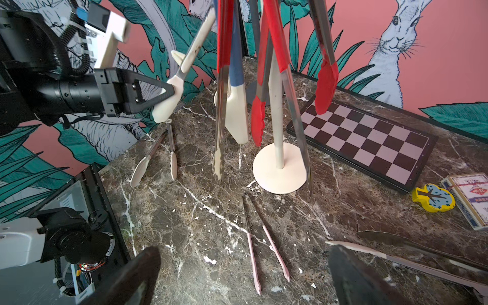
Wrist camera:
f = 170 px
How far left or right should I steer the arm to line up with the yellow toy? Use a full sentence.
Answer:
With respect to the gripper tips, the lateral displacement of the yellow toy is 14.3 inches right.
how far do I still have to push forward to be even with the yellow toy
Use a full sentence.
Answer:
Projected onto the approach axis, the distance from the fingertips to the yellow toy comes to 7.6 inches.
